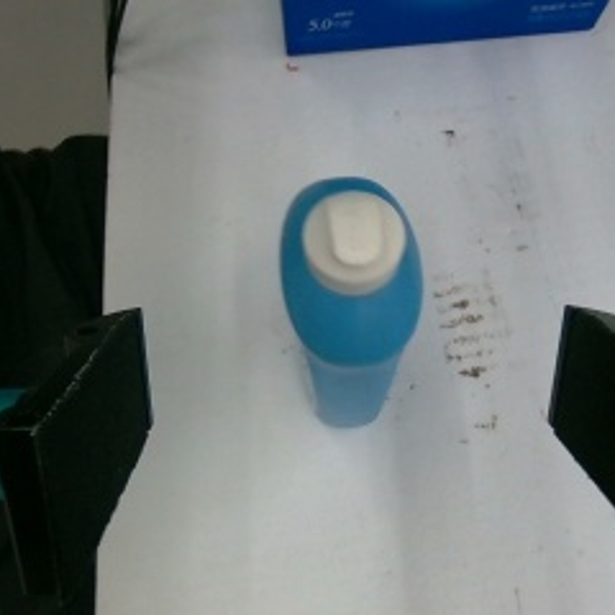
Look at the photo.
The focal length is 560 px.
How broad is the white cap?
32mm
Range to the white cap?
170mm
